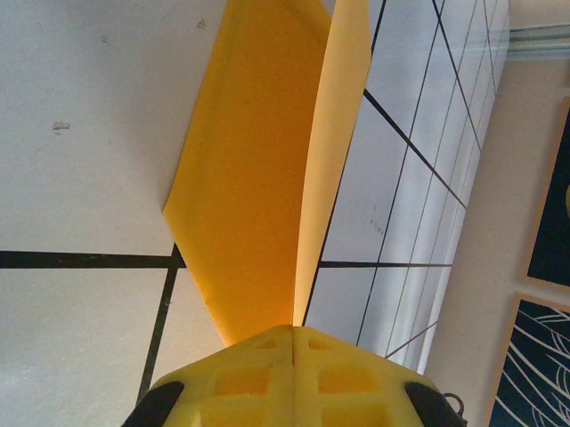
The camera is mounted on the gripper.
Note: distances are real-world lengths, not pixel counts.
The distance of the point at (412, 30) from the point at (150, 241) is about 9 in.
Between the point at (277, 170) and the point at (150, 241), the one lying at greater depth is the point at (277, 170).
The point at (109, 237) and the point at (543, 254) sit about 28 in from each other.
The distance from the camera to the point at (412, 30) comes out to 9 in.
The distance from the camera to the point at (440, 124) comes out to 14 in.
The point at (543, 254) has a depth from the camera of 23 in.
